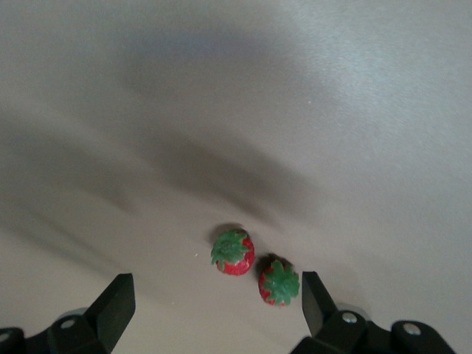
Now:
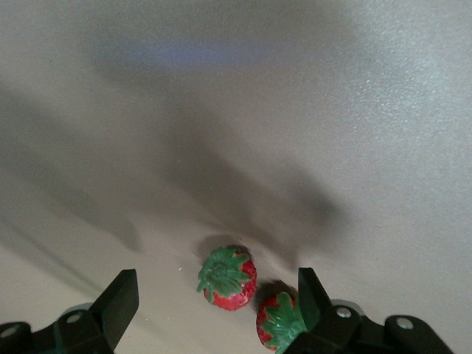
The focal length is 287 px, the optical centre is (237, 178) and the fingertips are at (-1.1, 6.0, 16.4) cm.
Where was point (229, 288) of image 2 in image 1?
[235, 257]
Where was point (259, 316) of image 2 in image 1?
[259, 280]
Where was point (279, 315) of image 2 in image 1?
[274, 275]
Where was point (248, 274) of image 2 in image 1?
[248, 247]
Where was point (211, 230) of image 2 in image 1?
[217, 219]
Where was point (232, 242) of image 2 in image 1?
[234, 227]
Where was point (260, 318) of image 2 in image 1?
[260, 281]
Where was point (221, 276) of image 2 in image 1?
[227, 250]
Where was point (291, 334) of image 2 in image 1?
[284, 288]
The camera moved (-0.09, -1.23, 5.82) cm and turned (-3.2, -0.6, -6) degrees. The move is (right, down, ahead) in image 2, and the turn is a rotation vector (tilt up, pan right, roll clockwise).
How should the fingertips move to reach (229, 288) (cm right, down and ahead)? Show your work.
Same point in image 1: (235, 257)
Lens distortion: small
Without the rotation = (235, 257) rotated by (3.2, 0.6, 6) degrees = (231, 240)
Parallax in y = 240 − 288 = -48 px
Pixels from centre = 240 − 178 = 62 px
Depth = (focal length × move down − pixels from centre × move ahead) / parallax = (287 × (-1.23) − 62 × 5.82) / (-48) = (-353.01 − 360.84) / (-48) = -713.85 / (-48) = 14.9 cm
Right of the camera = (x − centre x) × depth / focal length = (229 − 237) × 14.9 / 287 = -0.4 cm
Down from the camera = (y − centre y) × depth / focal length = (288 − 178) × 14.9 / 287 = 5.7 cm
From the fingertips = (right, down, depth) − fingertips = (-0.4, 5.7, 14.9) − (-1.1, 6.0, 16.4) = (0.7, -0.3, -1.5) cm
Between the fingers? yes
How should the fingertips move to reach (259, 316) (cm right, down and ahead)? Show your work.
Same point in image 1: (259, 280)
Lens distortion: small
Without the rotation = (259, 280) rotated by (3.2, 0.6, 6) degrees = (252, 264)
Parallax in y = 264 − 316 = -52 px
Pixels from centre = 264 − 178 = 86 px
Depth = (focal length × move down − pixels from centre × move ahead) / parallax = (287 × (-1.23) − 86 × 5.82) / (-52) = (-353.01 − 500.52) / (-52) = -853.53 / (-52) = 16.4 cm
Right of the camera = (x − centre x) × depth / focal length = (259 − 237) × 16.4 / 287 = 1.3 cm
Down from the camera = (y − centre y) × depth / focal length = (316 − 178) × 16.4 / 287 = 7.9 cm
From the fingertips = (right, down, depth) − fingertips = (1.3, 7.9, 16.4) − (-1.1, 6.0, 16.4) = (2.4, 1.9, 0.0) cm
Between the fingers? no
